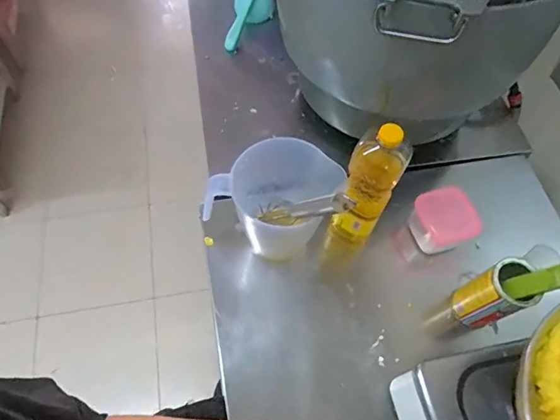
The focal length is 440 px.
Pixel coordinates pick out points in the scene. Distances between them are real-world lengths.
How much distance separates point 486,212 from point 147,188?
136.0 centimetres

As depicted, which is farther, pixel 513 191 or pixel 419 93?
pixel 513 191

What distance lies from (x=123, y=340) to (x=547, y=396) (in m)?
1.274

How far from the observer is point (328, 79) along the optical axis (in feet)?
2.775

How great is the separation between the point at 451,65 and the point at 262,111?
1.281 ft

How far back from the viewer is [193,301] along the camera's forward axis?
1.500 m

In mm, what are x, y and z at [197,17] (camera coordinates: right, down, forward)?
(-213, -494, 1126)

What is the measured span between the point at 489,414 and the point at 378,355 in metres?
0.184

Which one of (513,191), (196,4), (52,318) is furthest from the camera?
(52,318)

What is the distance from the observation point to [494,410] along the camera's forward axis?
0.546 metres

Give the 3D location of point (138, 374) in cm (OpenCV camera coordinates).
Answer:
(-43.4, 50.3, 134.0)

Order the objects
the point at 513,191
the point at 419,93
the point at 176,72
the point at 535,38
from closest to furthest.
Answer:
the point at 535,38 → the point at 419,93 → the point at 513,191 → the point at 176,72

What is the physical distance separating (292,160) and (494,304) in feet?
1.190

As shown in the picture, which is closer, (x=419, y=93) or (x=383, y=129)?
(x=383, y=129)

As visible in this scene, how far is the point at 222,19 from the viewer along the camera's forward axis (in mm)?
1082

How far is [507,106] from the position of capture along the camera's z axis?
0.959 m

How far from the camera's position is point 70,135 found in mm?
2043

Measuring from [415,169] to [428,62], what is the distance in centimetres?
23.3

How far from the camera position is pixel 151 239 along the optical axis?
6.027ft

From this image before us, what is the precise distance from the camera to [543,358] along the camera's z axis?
1.752 feet

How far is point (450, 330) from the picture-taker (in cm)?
77.7

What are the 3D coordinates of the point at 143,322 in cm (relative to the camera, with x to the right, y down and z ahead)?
(-47.0, 38.7, 150.5)

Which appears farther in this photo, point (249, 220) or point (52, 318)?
point (52, 318)
